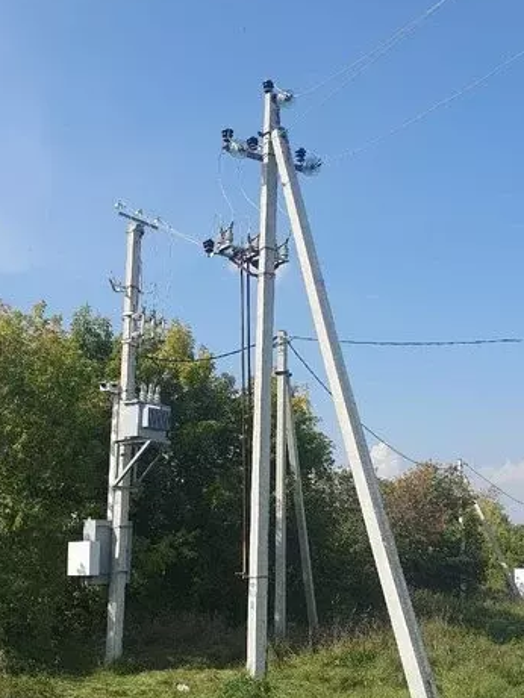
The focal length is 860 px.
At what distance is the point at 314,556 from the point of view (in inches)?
957

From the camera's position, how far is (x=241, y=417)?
23.5 m

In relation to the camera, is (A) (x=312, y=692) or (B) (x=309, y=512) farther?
(B) (x=309, y=512)

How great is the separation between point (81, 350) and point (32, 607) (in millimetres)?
8657

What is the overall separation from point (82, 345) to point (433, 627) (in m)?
12.2

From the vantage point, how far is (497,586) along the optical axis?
44.0 m

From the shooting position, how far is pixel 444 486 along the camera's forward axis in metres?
36.2

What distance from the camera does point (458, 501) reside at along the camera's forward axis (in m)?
36.1

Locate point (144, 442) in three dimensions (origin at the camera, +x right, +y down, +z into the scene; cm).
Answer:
(-228, 184, 1673)

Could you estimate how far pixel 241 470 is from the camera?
2254cm

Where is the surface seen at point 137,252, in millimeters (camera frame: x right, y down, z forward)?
(-2564, -1971, 17972)

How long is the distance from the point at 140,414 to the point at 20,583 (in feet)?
12.7

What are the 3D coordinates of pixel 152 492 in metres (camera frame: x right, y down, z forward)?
(-2.90, 3.81, 22.56)

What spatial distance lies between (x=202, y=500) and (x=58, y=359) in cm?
610

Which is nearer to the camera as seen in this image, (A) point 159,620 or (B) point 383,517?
(B) point 383,517

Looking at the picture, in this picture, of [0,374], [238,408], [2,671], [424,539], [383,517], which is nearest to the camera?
[383,517]

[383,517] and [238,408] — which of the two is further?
[238,408]

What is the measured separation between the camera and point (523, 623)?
24080 millimetres

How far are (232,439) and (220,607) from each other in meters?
4.49

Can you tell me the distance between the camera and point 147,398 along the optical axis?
17.1 meters

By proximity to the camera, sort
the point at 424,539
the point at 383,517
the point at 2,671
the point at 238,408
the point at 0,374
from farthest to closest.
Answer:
the point at 424,539
the point at 238,408
the point at 0,374
the point at 2,671
the point at 383,517

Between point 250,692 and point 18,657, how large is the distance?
17.3 ft

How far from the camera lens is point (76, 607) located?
1879cm
